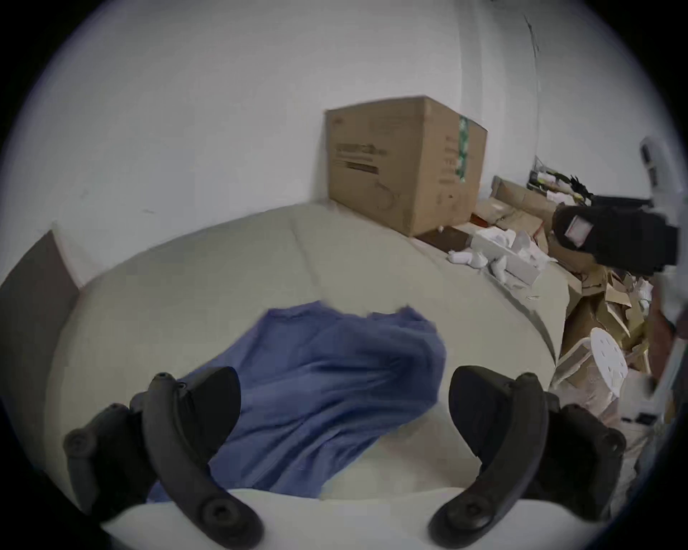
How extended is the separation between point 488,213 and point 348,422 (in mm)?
1238

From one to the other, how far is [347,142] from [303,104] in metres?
0.315

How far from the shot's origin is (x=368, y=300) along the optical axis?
1.450ft

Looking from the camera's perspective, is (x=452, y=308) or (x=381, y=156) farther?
(x=381, y=156)

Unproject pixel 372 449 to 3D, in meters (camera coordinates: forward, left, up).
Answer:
(0.202, -0.037, -0.227)

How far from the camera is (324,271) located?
527 mm

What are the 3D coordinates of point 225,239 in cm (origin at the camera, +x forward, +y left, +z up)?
(70.1, 46.2, 14.4)

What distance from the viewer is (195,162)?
640 mm

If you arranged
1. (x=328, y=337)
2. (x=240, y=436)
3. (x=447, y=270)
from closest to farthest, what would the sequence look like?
(x=240, y=436) < (x=328, y=337) < (x=447, y=270)

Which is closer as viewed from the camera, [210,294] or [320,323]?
[320,323]

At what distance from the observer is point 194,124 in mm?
543

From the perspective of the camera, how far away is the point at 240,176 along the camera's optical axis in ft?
2.626

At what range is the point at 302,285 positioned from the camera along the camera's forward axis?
47.9cm

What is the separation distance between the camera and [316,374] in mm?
284

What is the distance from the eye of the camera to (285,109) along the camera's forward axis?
731mm

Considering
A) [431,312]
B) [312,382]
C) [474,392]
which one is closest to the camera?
[474,392]

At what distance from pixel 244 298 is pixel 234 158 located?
0.712 m

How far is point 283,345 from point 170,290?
0.424m

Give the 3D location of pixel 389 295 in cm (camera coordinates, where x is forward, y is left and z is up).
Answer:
(45.5, -10.2, -4.5)

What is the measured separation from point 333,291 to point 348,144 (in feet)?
2.446

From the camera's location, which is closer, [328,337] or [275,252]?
[328,337]

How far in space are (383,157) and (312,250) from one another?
18.01 inches

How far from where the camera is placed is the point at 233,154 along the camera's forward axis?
0.726 meters
